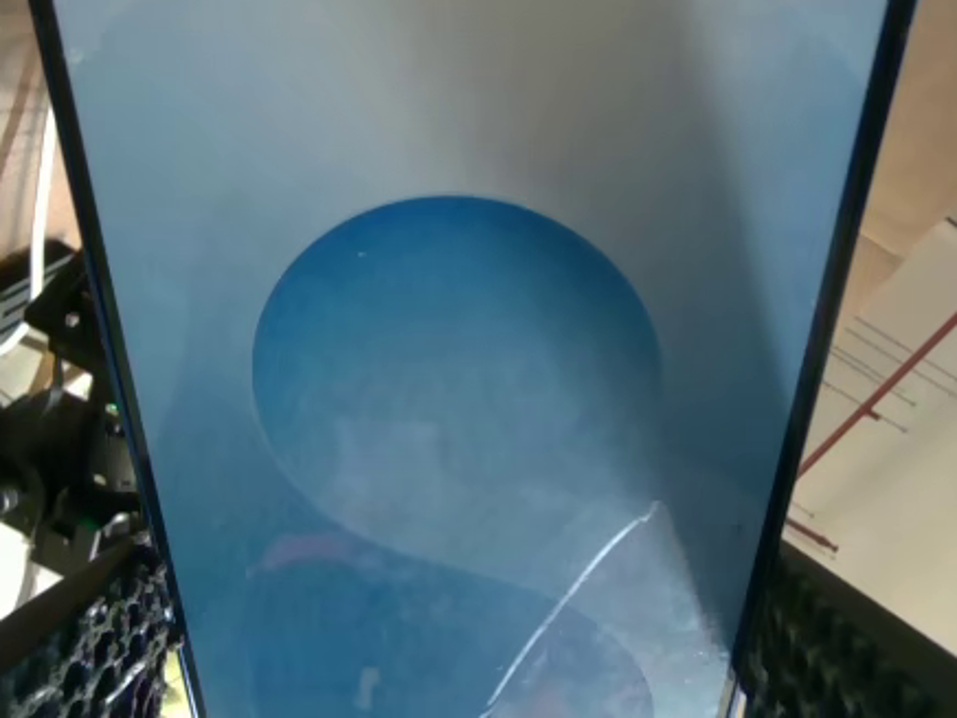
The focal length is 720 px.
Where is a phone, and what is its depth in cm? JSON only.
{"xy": [473, 156], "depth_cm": 6.7}
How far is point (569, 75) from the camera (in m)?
0.063
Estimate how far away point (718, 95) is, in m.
0.063
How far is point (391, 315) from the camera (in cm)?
7.4
